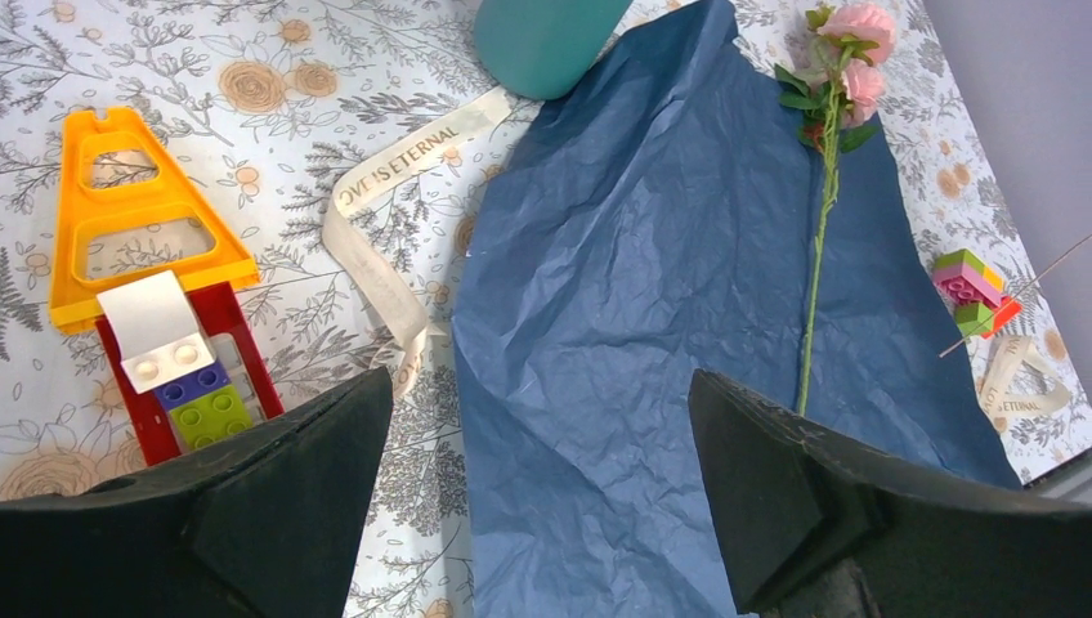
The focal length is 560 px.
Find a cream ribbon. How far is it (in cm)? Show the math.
Location: (1006, 404)
Edge pixels: (1020, 336), (1025, 416)
Apparent size = √((1025 − 1020)² + (416 − 336)²) = 80 px
Actual size ≈ 9.1 cm
Distance = focal length × actual size ÷ apparent size = 560 × 9.1 ÷ 80 = 63.7 cm
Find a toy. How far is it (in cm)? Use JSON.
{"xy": [97, 211], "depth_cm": 29.5}
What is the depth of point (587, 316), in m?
0.413
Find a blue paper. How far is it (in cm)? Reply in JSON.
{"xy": [639, 269], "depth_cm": 43.7}
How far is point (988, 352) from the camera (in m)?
0.614
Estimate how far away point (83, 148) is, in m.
0.304
